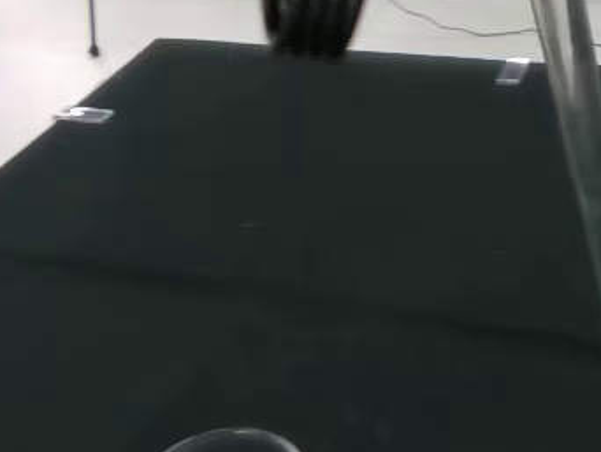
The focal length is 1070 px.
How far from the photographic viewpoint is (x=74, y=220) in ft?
2.562

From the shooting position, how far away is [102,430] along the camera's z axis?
0.593 metres

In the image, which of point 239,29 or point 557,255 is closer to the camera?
point 557,255

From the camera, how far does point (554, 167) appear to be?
29.34 inches

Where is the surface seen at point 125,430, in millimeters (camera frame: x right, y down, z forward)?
(-94, 111, 590)

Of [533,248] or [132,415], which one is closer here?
[132,415]

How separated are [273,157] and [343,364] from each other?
252 millimetres

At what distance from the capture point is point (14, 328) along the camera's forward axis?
0.685 metres

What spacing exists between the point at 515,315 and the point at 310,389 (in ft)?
0.421

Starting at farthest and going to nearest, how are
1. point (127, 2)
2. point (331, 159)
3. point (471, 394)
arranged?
point (127, 2)
point (331, 159)
point (471, 394)

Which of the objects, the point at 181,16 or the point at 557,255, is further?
the point at 181,16

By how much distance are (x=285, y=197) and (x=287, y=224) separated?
3.6cm

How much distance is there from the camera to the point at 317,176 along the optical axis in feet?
2.565

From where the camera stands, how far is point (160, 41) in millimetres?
1027

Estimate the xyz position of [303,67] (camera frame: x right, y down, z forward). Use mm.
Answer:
(3, -137, 939)

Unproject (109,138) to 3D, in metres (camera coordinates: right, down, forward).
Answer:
(-0.151, -0.070, 0.879)

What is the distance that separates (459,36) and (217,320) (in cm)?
225.2

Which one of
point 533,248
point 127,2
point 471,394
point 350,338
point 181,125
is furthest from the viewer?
point 127,2

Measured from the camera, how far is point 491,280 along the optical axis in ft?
2.125

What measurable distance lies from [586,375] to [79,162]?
17.71 inches

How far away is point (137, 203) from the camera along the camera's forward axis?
2.589 ft

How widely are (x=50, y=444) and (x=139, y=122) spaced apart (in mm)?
365

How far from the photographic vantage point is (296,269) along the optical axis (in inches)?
27.11
